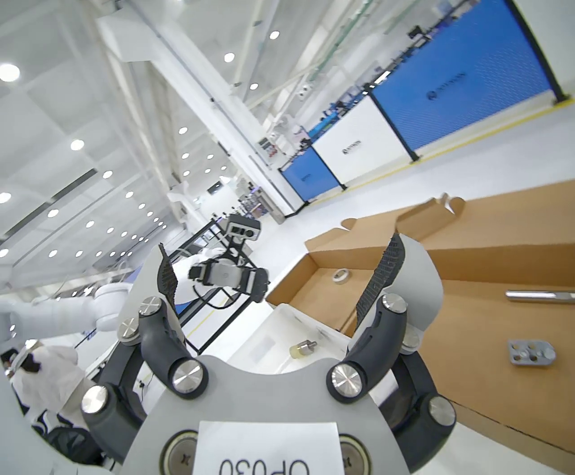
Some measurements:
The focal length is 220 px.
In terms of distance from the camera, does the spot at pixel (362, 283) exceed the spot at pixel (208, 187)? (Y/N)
N

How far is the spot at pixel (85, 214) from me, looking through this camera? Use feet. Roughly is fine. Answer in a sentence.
The distance between the lens and the spot at pixel (85, 214) is 16 ft.

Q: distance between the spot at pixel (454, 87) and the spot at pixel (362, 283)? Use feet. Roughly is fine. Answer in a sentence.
The direct distance between the spot at pixel (454, 87) and the spot at pixel (362, 283) works out to 8 ft.

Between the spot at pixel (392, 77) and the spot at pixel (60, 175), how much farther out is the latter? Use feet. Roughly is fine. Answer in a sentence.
Depth-wise, the spot at pixel (60, 175) exceeds the spot at pixel (392, 77) by 5 ft.

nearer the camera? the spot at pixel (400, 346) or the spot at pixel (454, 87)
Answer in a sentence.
The nearer to the camera, of the spot at pixel (400, 346) and the spot at pixel (454, 87), is the spot at pixel (400, 346).

